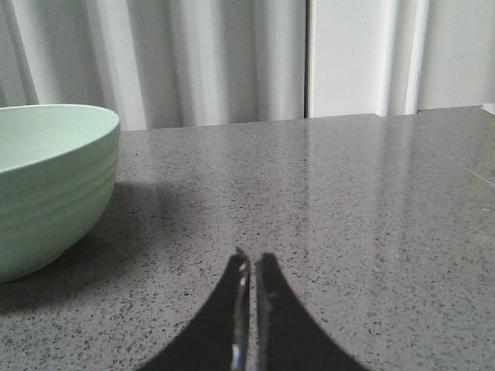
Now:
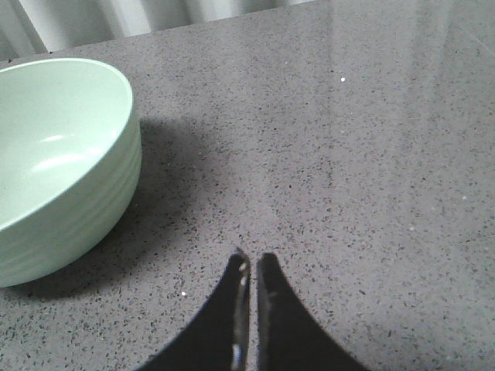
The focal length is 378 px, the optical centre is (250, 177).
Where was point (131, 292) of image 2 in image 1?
[70, 313]
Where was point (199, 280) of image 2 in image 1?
[149, 305]
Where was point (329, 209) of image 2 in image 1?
[294, 252]
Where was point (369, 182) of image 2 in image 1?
[335, 233]
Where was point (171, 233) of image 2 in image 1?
[128, 265]
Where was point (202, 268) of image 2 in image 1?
[154, 295]
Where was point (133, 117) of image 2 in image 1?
[115, 135]
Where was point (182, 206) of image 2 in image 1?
[146, 245]
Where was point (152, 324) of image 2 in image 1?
[86, 342]
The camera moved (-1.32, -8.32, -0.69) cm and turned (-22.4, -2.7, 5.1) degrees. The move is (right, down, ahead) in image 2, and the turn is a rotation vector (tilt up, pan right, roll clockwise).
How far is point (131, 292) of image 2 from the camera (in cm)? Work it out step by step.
In image 1: (70, 313)
Lens distortion: small
Without the rotation = (70, 313) rotated by (22.4, 2.7, -5.1) degrees = (108, 172)
Disparity in y = 172 − 292 = -120 px
Pixels from centre = 172 − 177 = -5 px
Depth = (focal length × move down − pixels from centre × move ahead) ÷ disparity = (378 × (-8.32) − (-5) × (-0.69)) ÷ (-120) = (-3144.96 − 3.45) ÷ (-120) = -3148.41 ÷ (-120) = 26.2 cm
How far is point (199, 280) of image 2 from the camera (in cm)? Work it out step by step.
In image 1: (149, 305)
Lens distortion: small
Without the rotation = (149, 305) rotated by (22.4, 2.7, -5.1) degrees = (178, 159)
Disparity in y = 159 − 280 = -121 px
Pixels from centre = 159 − 177 = -18 px
Depth = (focal length × move down − pixels from centre × move ahead) ÷ disparity = (378 × (-8.32) − (-18) × (-0.69)) ÷ (-121) = (-3144.96 − 12.42) ÷ (-121) = -3157.38 ÷ (-121) = 26.1 cm
